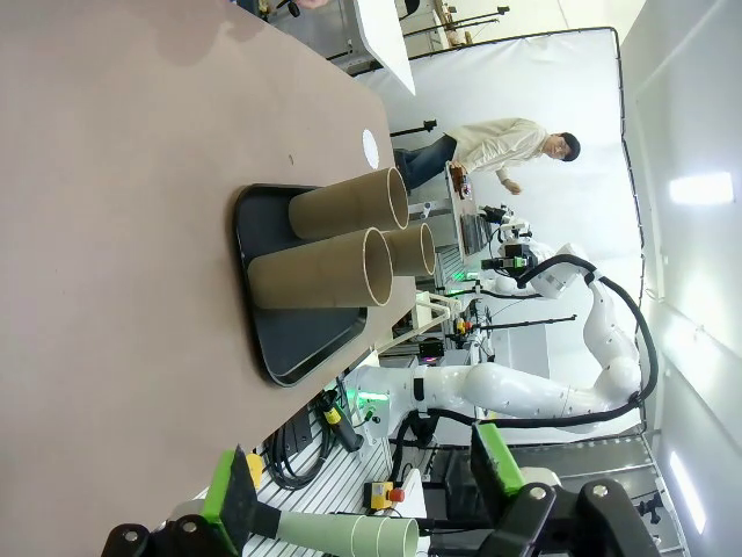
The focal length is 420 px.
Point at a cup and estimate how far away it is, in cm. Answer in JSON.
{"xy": [372, 200], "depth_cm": 51.5}
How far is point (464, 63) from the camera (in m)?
2.64
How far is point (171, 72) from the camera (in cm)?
36.6
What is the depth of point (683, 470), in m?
2.60
